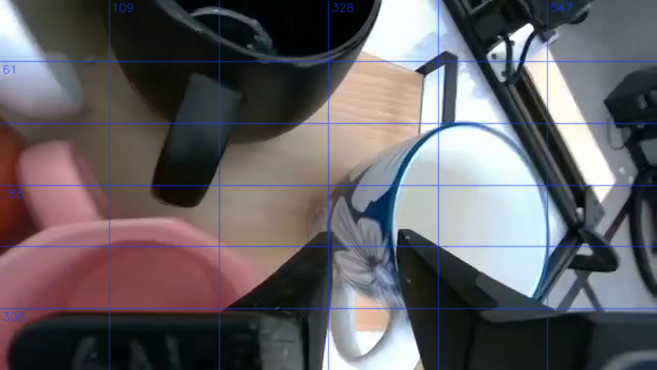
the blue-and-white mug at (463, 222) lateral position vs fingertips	Right 5.5 cm
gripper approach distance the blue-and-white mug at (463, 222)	5.1 cm
